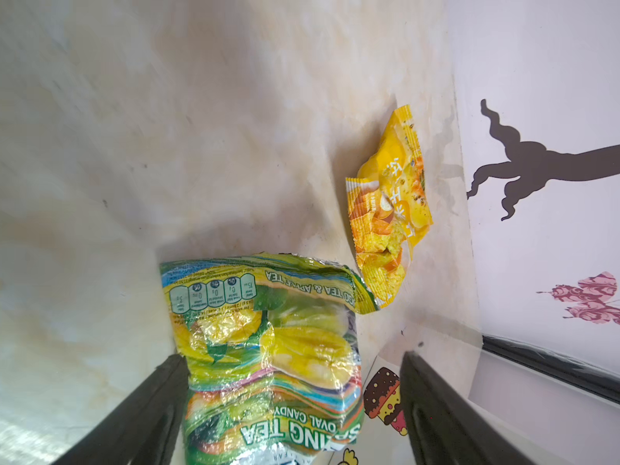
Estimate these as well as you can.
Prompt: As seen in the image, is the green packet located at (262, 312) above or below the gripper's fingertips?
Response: above

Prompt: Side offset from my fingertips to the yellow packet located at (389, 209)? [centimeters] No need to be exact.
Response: right 8 cm

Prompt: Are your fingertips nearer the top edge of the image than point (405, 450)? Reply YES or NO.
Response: YES

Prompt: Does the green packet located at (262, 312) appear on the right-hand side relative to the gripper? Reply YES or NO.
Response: NO

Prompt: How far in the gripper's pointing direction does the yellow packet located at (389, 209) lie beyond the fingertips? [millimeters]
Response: 119 mm

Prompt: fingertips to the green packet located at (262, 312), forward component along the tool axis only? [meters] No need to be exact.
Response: 0.04 m

